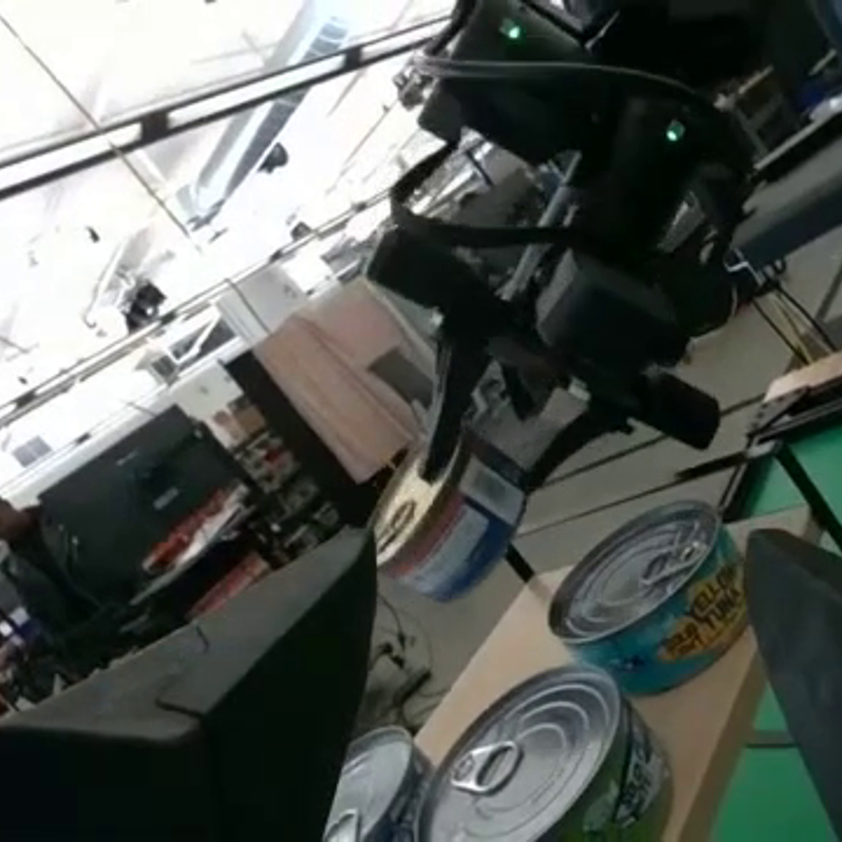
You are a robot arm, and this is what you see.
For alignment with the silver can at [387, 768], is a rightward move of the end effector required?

no

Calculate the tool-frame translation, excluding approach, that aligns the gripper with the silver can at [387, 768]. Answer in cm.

left: 5.6 centimeters; down: 18.6 centimeters

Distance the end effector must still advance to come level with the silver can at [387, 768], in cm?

roughly 15.1 centimeters

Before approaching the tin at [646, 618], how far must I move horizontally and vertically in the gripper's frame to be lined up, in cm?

right: 4.5 centimeters; down: 10.7 centimeters

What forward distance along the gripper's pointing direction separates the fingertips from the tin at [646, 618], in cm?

roughly 14.4 centimeters

